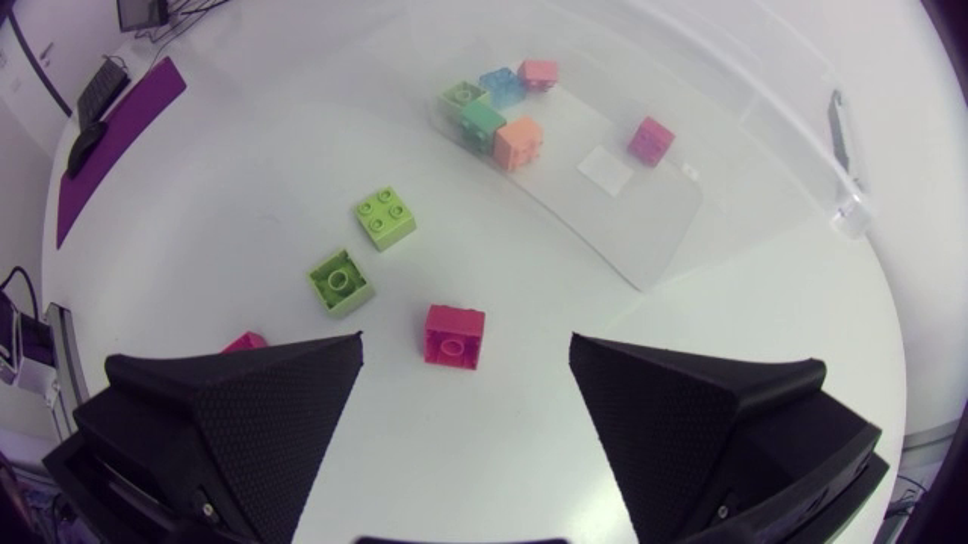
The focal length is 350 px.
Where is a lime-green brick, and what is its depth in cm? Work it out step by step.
Pixel: (384, 216)
Edges: (370, 195), (400, 239)
Size in the image = sqrt((400 - 370)^2 + (239 - 195)^2) = 53 px
True size: about 3.7 cm
Distance from the camera = focal length * true size / size in the image = 350 * 3.7 / 53 = 24.4 cm
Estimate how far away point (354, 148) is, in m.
0.27
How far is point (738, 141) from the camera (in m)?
0.09
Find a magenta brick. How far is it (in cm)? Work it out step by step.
Pixel: (456, 325)
Edges: (425, 332), (481, 341)
Size in the image = sqrt((481 - 425)^2 + (341 - 332)^2) = 57 px
True size: about 3.2 cm
Distance from the camera = focal length * true size / size in the image = 350 * 3.2 / 57 = 19.6 cm
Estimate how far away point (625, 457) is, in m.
0.07
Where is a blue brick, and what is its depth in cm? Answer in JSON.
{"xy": [502, 82], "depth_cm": 17.3}
